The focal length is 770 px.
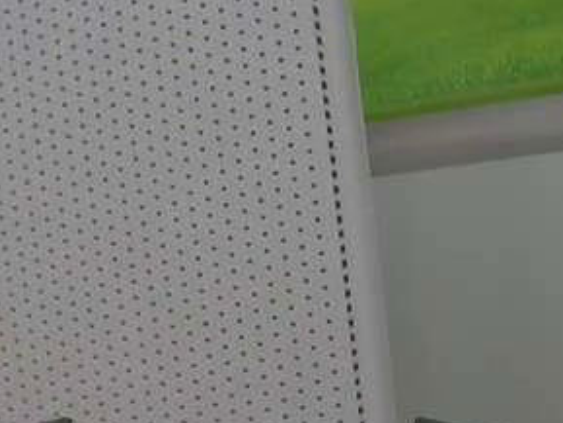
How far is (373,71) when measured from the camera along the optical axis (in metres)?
1.22

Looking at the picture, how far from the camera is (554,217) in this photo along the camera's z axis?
1.19 metres

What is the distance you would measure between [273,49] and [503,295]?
0.65m

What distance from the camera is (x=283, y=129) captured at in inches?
28.56

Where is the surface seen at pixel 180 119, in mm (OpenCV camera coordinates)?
(-99, -88, 740)

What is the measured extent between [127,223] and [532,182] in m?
0.69

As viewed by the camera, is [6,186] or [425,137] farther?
[425,137]

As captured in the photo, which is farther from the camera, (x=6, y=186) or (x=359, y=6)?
(x=359, y=6)

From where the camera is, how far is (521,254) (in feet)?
3.94

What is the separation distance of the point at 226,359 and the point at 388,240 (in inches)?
21.20

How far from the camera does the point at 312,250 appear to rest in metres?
0.72

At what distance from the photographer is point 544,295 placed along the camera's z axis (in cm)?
119.7

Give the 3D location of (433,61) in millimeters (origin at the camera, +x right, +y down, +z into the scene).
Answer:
(229, -229, 1217)

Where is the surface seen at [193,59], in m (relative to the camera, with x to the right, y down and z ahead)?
(-0.085, -0.145, 0.737)

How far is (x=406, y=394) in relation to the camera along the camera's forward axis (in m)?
1.22

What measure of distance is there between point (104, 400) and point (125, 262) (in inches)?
5.65

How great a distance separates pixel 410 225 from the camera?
122.5 centimetres

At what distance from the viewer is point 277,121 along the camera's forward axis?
727mm

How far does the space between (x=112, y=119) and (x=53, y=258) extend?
152 mm

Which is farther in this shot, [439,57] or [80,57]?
[439,57]

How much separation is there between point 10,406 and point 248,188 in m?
0.34
